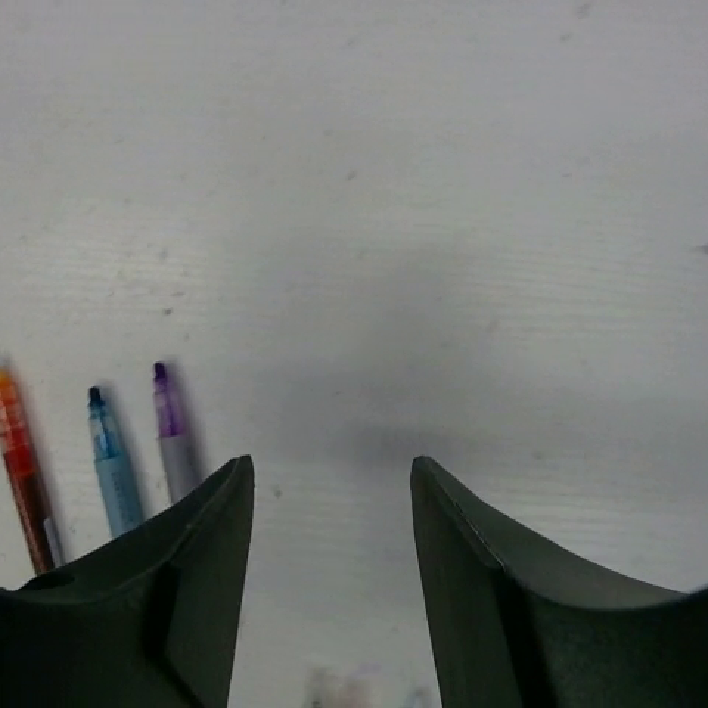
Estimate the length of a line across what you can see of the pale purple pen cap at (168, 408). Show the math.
True size ~ 2.5 cm
Edge pixels: (163, 364), (172, 436)
Size in the image = sqrt((172 - 163)**2 + (436 - 364)**2) = 73 px
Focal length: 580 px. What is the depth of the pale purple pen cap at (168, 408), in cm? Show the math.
Distance = focal length * true size / size in the image = 580 * 2.5 / 73 = 19.9 cm
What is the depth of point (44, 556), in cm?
21.0
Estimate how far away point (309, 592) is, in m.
0.21
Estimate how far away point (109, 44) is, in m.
0.19
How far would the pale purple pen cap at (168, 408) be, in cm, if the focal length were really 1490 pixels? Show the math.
Distance = focal length * true size / size in the image = 1490 * 2.5 / 73 = 51.0 cm
